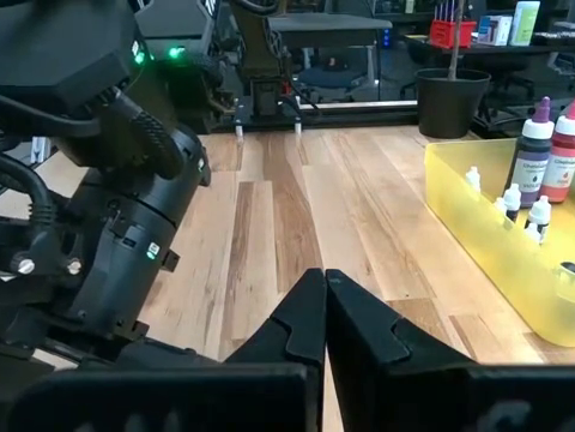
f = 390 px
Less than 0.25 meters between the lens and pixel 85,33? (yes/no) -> yes
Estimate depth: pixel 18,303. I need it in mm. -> About 144 millimeters.
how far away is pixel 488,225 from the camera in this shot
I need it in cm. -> Depth: 33.0 centimeters.
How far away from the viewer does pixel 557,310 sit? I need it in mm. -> It's 262 millimeters away.
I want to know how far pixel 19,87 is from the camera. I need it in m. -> The depth is 0.136 meters.
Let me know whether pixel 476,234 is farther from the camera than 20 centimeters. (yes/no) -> yes
